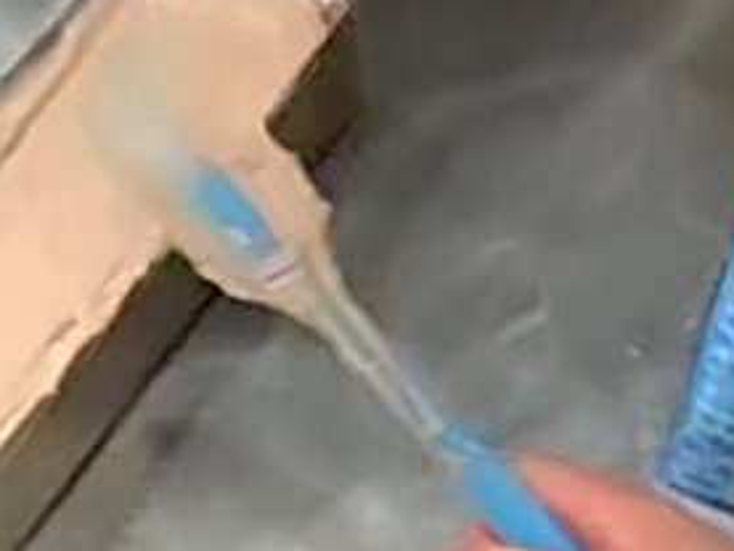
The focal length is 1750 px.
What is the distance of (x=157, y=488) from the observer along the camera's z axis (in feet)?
2.118

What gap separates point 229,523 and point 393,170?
0.166 m

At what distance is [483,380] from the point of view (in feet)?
2.205

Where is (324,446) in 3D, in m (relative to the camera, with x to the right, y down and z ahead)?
(-0.016, 0.063, 0.644)

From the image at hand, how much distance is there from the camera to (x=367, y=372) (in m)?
0.511

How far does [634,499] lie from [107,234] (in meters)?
0.223

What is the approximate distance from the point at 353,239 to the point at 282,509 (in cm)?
12.9

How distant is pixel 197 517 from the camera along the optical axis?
2.076 feet

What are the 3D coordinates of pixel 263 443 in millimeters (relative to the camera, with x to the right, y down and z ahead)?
(-39, 63, 651)

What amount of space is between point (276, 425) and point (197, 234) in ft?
0.494

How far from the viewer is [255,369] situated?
2.223ft

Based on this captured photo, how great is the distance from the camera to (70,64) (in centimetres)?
68.7

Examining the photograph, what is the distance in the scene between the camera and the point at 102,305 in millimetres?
606

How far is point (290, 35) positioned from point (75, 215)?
0.127m

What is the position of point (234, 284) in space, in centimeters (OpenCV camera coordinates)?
(-4.0, 0.3, 52.0)

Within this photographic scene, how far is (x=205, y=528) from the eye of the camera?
2.063ft

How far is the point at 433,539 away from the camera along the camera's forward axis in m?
0.602
